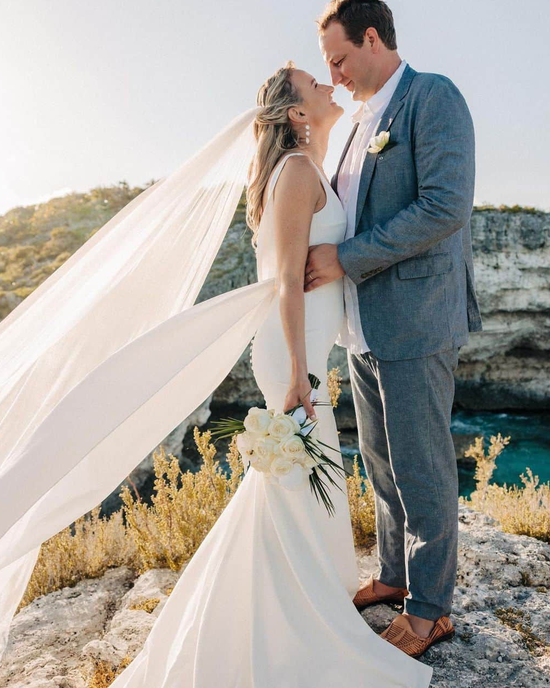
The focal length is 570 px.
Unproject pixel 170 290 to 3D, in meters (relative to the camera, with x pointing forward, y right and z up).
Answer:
(2.69, -0.50, 0.26)

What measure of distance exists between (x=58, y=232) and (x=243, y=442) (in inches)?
744

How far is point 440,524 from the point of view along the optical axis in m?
2.46

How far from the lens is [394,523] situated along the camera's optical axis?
2.86 metres

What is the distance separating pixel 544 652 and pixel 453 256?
182cm

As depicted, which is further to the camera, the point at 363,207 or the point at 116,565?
the point at 116,565

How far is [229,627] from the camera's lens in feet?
7.20

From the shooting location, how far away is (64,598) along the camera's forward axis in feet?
11.6

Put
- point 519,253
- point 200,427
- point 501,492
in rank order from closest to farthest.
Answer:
point 501,492 < point 200,427 < point 519,253

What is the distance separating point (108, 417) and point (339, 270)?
1.12 metres

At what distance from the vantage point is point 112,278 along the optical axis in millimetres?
2552

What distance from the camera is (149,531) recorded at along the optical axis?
392cm

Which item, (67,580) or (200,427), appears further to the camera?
(200,427)

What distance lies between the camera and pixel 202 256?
9.07ft

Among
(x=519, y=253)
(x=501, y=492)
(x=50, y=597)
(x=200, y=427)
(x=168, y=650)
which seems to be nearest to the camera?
(x=168, y=650)

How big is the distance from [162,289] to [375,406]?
117cm

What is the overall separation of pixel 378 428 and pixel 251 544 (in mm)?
871

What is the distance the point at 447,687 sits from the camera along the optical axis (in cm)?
225

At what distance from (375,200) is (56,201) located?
78.7ft

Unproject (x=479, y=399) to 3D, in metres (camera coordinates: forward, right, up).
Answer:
(19.22, 6.97, -1.88)

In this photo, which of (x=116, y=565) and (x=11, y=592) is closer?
(x=11, y=592)

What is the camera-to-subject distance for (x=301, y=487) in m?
2.27

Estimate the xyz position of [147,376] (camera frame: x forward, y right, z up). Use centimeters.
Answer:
(207, -47, -12)
